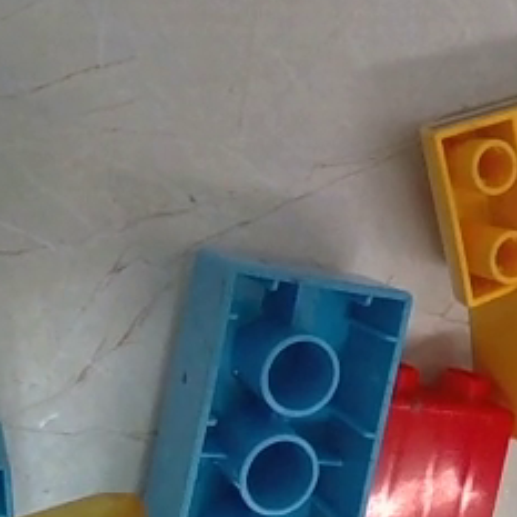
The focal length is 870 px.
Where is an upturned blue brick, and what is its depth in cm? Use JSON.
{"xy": [269, 478], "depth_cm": 14.0}
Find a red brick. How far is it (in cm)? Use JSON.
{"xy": [429, 487], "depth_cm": 15.6}
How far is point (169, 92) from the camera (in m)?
0.145
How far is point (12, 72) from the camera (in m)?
0.134
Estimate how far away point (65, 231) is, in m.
0.140
